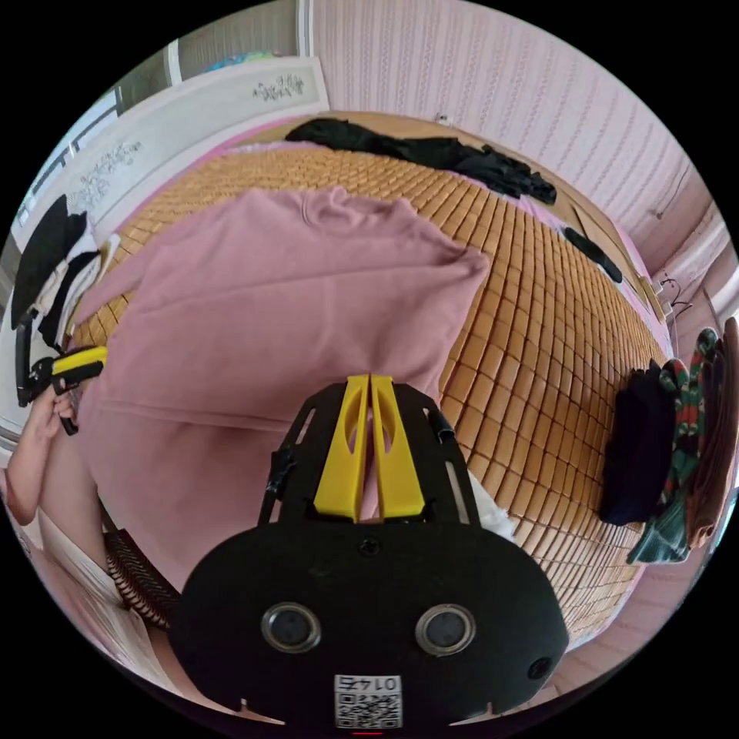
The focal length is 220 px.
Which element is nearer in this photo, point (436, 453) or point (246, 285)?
point (436, 453)

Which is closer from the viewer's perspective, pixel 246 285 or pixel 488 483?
pixel 488 483

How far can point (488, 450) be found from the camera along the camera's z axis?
7.89 inches

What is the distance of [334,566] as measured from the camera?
0.130 feet

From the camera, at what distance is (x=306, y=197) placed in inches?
11.38

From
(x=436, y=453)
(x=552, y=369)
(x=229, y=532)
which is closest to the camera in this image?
(x=436, y=453)

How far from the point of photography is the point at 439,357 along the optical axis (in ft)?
0.66

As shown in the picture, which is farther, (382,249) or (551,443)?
(382,249)

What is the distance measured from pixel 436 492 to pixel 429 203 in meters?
0.46

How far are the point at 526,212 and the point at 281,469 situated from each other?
0.69 metres

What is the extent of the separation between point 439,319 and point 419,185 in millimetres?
385

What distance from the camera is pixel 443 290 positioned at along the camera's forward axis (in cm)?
22.3

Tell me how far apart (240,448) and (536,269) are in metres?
0.51

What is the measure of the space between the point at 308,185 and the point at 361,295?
357 millimetres

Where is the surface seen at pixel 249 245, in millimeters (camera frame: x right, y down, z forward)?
(-185, -201, 264)

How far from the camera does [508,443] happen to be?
8.00 inches

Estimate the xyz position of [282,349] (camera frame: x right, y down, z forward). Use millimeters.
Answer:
(-94, -30, 218)

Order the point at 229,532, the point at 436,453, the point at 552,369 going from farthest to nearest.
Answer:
the point at 552,369 > the point at 229,532 > the point at 436,453

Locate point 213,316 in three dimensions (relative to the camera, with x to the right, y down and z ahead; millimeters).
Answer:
(-200, -77, 227)

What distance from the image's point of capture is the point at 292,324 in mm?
227

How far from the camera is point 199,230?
26.6cm

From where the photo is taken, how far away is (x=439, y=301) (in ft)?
0.71

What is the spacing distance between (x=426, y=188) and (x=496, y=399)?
45.7 centimetres
